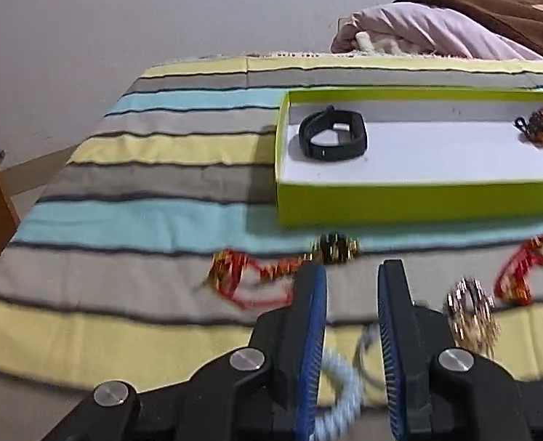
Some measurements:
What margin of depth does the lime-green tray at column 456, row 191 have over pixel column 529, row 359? 7.0 cm
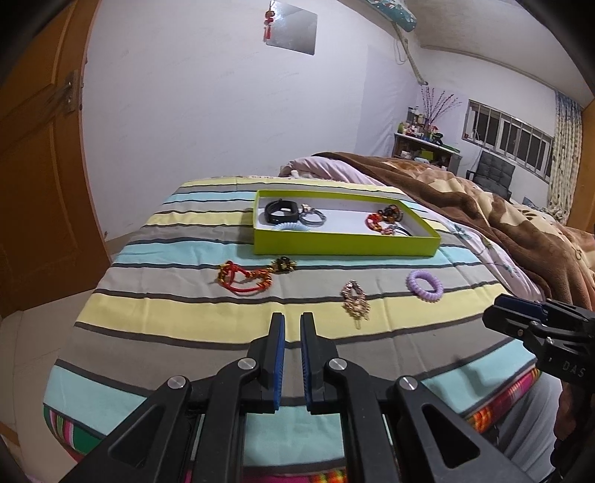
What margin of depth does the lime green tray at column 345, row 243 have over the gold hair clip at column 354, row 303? 5.7 cm
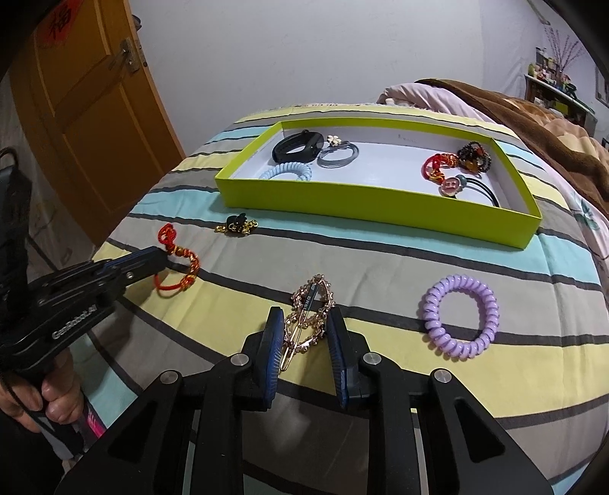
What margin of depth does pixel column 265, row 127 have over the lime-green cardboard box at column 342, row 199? 20.3 cm
